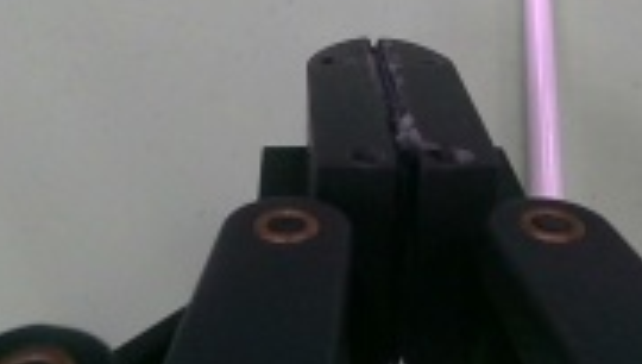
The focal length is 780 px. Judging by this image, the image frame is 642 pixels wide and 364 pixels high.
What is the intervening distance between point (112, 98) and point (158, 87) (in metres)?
0.01

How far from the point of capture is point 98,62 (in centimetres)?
15.1

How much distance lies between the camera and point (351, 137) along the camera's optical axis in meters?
0.08

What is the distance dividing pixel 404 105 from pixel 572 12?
0.05 m

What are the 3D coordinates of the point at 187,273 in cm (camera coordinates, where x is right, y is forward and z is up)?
(-2.3, 13.2, -1.5)

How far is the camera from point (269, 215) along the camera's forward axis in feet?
0.25

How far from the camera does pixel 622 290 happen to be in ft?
0.22

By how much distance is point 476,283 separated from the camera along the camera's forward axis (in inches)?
3.14

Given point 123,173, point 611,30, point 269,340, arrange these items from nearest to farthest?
point 269,340 → point 611,30 → point 123,173

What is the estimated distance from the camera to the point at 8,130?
0.503ft

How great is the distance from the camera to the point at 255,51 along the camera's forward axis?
140mm

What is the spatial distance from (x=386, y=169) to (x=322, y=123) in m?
0.01

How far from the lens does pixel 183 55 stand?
14.5 centimetres

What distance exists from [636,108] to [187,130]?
76 millimetres

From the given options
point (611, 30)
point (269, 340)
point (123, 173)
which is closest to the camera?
point (269, 340)

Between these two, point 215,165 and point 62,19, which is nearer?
point 215,165

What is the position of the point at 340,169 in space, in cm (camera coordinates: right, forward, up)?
(0.2, 7.8, 0.1)

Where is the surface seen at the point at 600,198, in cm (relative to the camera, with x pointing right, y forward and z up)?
(4.1, 11.4, -0.2)

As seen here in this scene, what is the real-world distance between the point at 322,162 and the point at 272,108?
0.06 metres

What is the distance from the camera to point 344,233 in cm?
7.3

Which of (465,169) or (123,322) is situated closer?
(465,169)

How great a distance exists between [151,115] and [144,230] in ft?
0.07

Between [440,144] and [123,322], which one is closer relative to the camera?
[440,144]
